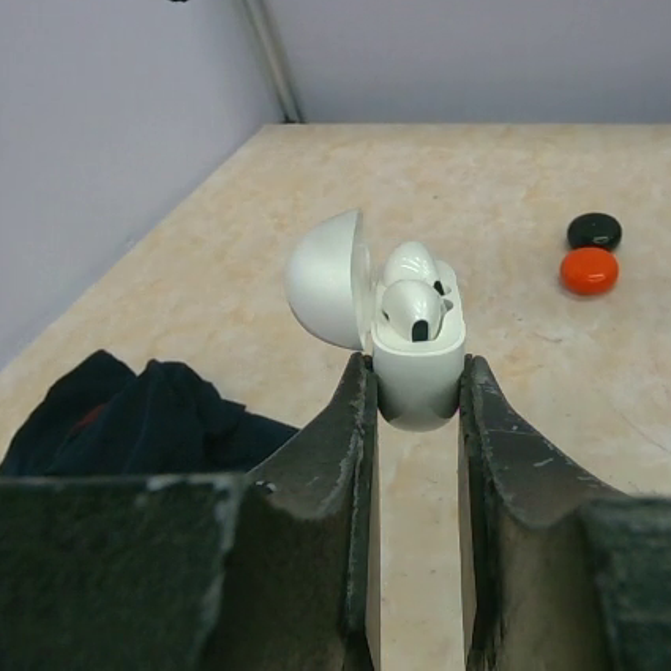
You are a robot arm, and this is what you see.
- Please work out how wide the white earbud at pixel column 411, row 303 is. Give it in inches.
- Something like 0.5 inches.
- Which one is deeper in the image, the white earbud at pixel column 411, row 303 or the dark cloth?
- Looks like the dark cloth.
- How far do you reckon the white earbud at pixel column 411, row 303 is from the charging case at pixel column 335, row 291, in inches?
- Around 0.6 inches.
